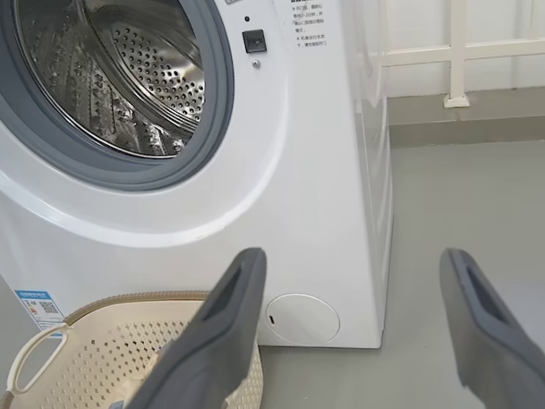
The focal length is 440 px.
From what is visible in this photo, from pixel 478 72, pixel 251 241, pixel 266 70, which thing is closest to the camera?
pixel 266 70

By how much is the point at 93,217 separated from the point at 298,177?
302 mm

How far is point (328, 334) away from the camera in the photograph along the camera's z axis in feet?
1.987

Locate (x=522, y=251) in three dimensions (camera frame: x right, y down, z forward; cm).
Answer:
(43.1, 8.4, 72.4)

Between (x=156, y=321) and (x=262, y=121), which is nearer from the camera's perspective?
(x=262, y=121)

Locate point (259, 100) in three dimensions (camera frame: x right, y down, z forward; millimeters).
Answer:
(-14, -109, 470)

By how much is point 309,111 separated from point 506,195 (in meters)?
0.631

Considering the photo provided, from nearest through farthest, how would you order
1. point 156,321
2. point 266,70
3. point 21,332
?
point 266,70 → point 156,321 → point 21,332

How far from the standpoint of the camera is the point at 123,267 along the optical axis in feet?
2.103

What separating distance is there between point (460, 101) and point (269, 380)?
85.9cm

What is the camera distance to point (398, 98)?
120.8 cm

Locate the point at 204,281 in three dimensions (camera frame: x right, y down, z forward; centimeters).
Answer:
(-8.9, 10.2, 61.5)

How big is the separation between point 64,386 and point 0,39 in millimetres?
431

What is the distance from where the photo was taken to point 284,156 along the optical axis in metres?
0.478

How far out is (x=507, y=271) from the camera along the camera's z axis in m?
0.694

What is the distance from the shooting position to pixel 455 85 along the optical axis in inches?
43.54

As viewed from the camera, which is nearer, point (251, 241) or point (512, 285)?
point (251, 241)

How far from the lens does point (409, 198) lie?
3.104ft

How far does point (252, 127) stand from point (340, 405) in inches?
14.44

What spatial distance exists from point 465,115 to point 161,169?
0.833 meters

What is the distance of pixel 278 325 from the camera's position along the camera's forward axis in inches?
24.58

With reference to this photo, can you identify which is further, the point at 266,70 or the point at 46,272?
the point at 46,272

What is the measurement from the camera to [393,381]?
578 mm
